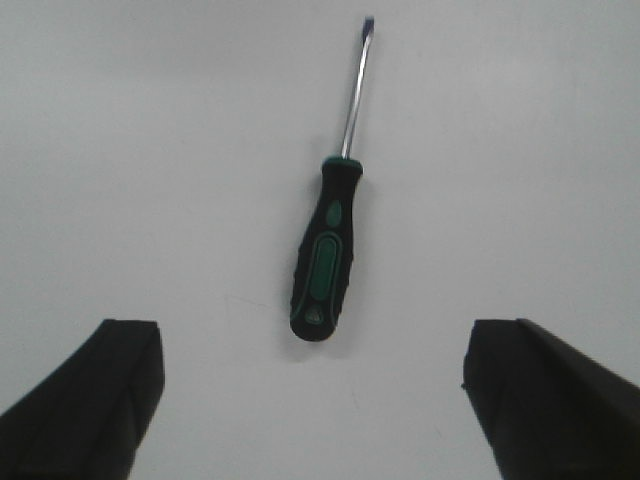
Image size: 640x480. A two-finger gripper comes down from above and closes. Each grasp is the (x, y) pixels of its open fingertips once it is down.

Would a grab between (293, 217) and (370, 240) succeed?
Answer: Yes

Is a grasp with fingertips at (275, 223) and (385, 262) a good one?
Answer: Yes

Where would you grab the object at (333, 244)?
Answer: [[283, 237], [371, 259]]

